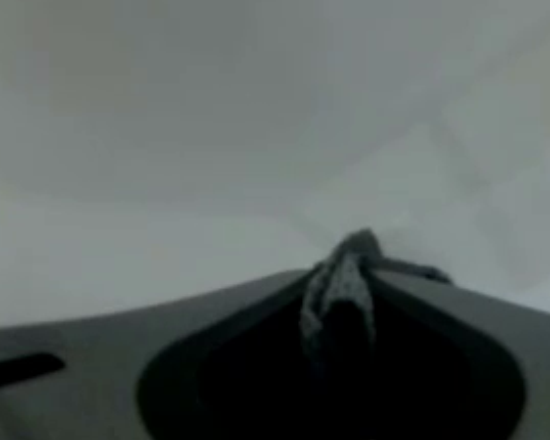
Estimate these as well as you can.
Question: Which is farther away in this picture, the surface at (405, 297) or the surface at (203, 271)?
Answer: the surface at (203, 271)

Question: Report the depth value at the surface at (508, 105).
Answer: 9.4 centimetres

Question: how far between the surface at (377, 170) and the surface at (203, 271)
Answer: 13.9 centimetres

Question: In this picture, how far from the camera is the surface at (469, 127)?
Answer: 10.6 centimetres

